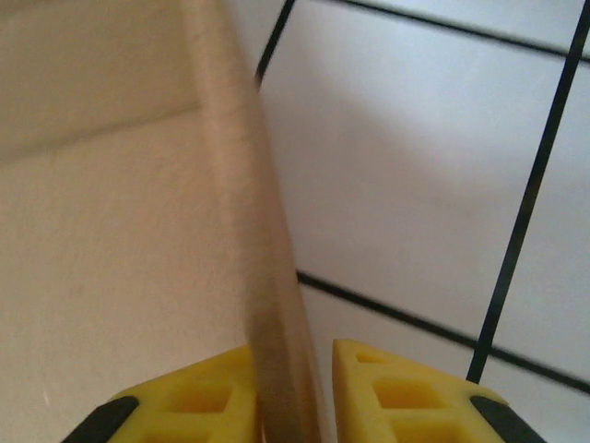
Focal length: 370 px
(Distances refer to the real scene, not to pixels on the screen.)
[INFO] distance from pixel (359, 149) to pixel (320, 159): 14 mm
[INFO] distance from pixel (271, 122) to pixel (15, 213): 102 mm
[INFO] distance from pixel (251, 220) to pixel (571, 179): 101 mm
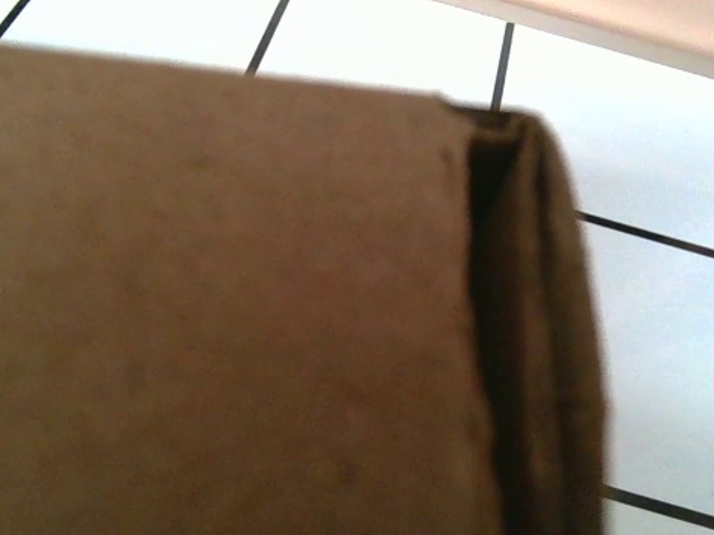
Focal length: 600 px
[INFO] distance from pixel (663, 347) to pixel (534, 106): 110 mm
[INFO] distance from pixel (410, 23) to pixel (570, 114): 80 mm
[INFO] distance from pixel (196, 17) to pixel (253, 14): 24 mm
